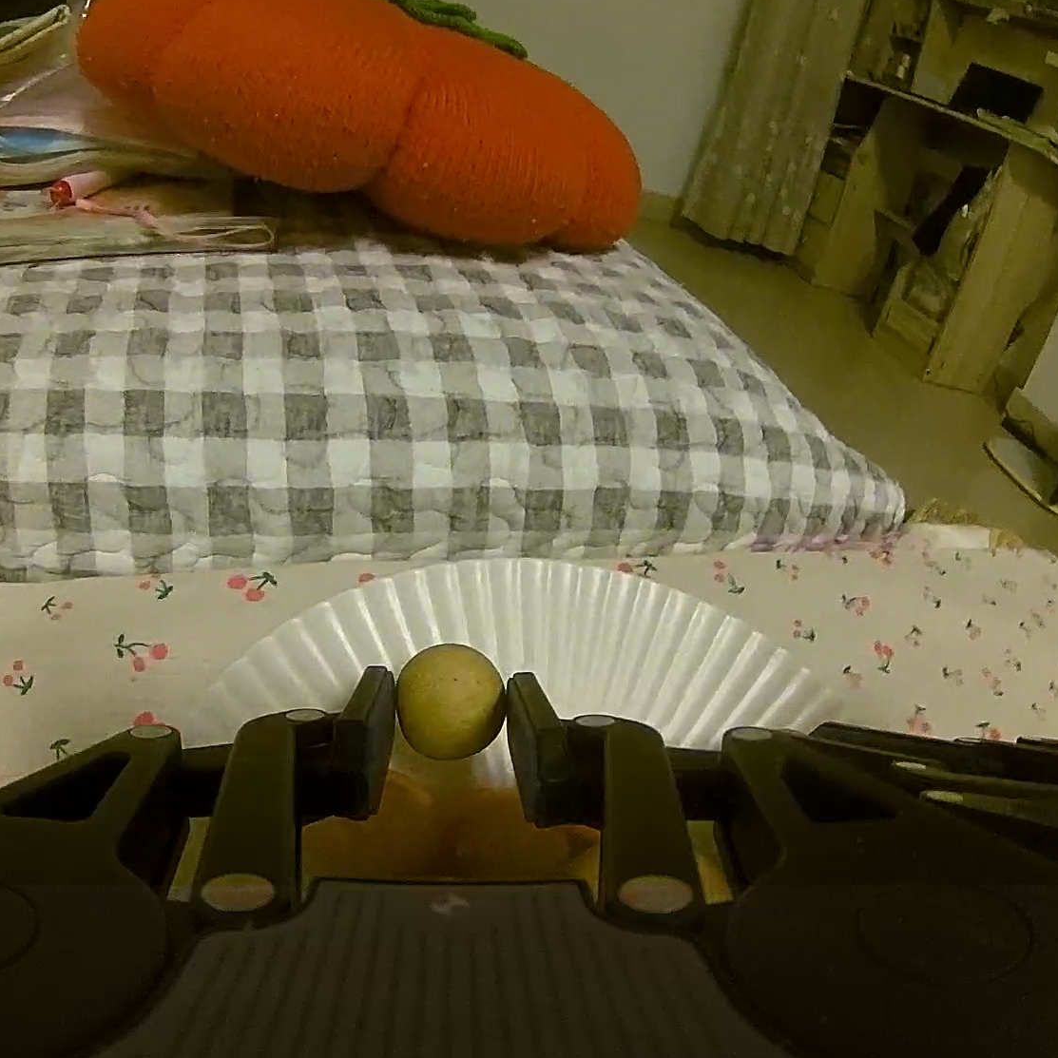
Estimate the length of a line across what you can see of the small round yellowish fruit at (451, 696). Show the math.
Actual size ≈ 2.4 cm
Edge pixels: (451, 644), (451, 760)
Size in the image = 760 − 644 = 116 px
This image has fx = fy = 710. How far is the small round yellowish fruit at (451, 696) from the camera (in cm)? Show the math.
Depth = focal length × actual size / size in the image = 710 × 2.4 / 116 = 14.7 cm
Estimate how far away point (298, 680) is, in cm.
18.1
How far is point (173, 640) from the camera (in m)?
0.221
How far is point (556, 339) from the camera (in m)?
0.296
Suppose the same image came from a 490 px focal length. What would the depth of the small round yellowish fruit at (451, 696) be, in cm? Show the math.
Depth = focal length × actual size / size in the image = 490 × 2.4 / 116 = 10.1 cm
